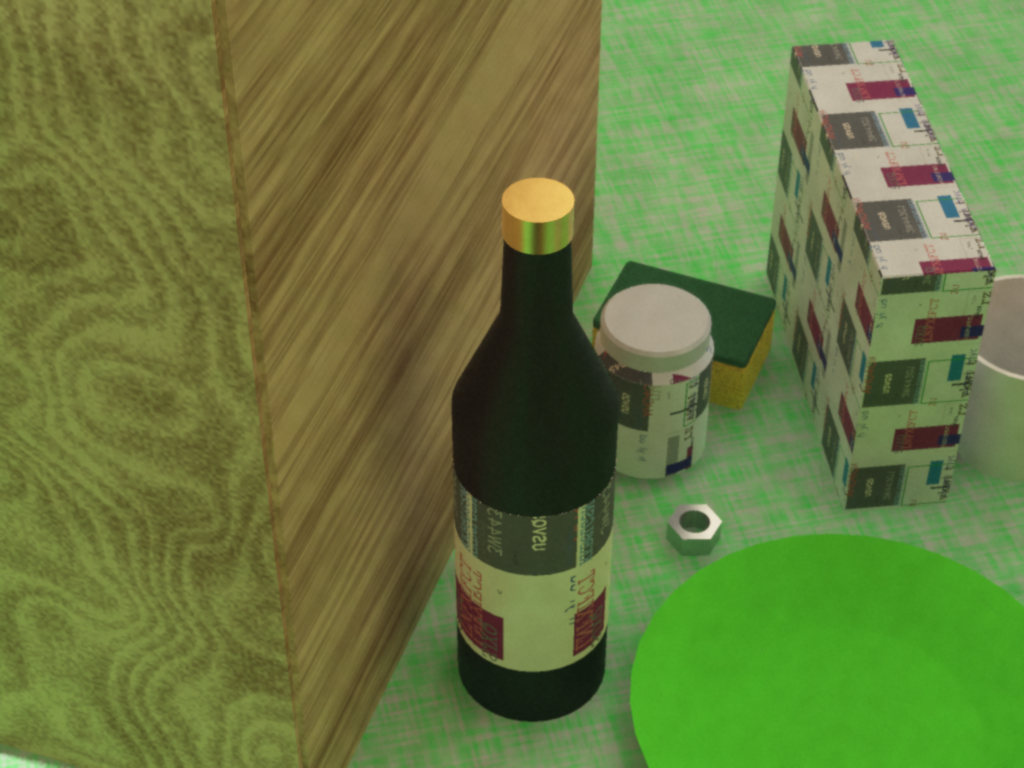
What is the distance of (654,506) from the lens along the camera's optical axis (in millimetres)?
1130

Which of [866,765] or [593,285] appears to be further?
[593,285]

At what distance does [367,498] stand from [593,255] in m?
0.399

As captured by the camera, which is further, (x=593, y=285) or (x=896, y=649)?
(x=593, y=285)

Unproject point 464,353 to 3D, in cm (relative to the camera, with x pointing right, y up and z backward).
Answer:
(-2.4, 1.6, -103.6)

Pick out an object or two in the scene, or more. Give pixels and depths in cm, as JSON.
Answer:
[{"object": "nut", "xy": [696, 520], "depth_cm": 111.4}, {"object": "box", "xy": [875, 275], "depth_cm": 102.0}]

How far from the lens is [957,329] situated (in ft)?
3.412

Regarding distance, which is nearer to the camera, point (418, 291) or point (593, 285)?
point (418, 291)

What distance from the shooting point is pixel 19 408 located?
82.8 cm

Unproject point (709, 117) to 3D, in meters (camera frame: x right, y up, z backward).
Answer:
(0.135, 0.183, -1.397)

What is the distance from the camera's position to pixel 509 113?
39.97 inches

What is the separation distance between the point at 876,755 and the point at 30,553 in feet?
1.375

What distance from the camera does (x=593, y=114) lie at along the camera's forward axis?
46.90 inches

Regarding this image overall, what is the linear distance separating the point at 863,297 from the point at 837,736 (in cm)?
22.3

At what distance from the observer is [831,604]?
106.7 centimetres

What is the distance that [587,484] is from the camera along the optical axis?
3.005 ft

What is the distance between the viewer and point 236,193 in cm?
71.1

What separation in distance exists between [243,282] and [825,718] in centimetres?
43.0
